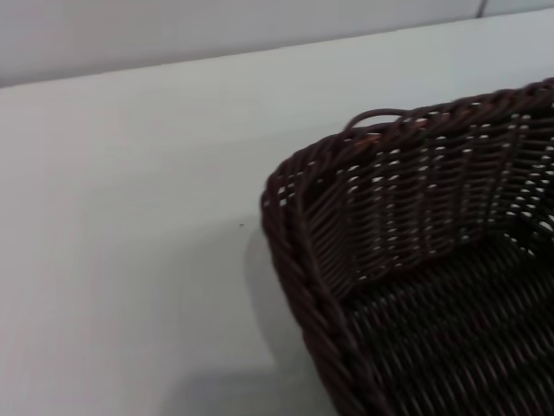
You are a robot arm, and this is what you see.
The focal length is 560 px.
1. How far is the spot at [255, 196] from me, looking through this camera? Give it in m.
0.38 meters.
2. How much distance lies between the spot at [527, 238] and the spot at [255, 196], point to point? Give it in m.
0.18 meters.
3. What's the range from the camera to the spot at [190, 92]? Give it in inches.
18 inches.
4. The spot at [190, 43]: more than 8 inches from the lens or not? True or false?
True.
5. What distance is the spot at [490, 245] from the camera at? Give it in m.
0.36 meters.
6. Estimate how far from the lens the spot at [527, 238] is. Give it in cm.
35 centimeters.
